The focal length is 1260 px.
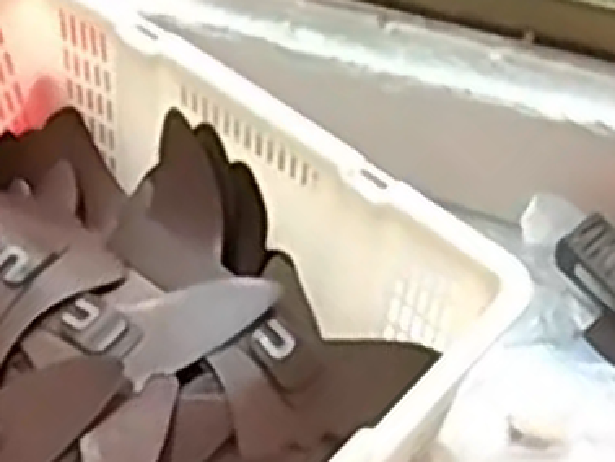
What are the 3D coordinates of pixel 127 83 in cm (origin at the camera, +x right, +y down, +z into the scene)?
(-11.1, -9.1, 77.7)

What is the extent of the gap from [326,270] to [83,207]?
177 millimetres

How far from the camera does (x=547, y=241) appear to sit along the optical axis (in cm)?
83.1

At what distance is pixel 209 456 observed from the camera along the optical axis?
0.684 metres

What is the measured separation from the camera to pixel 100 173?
83.9cm

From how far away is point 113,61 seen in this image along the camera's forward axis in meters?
0.779

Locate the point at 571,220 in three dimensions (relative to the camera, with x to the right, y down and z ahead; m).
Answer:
(0.172, -0.007, 0.828)

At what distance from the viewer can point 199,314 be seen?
710 millimetres

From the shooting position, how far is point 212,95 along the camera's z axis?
735 millimetres

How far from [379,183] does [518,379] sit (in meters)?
0.209

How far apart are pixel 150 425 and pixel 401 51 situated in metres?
0.304

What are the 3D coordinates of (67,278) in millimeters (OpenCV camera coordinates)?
(-143, 29, 741)

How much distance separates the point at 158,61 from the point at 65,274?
0.452 feet

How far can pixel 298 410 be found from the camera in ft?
2.296

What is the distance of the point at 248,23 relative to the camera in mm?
839

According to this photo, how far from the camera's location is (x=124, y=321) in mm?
716
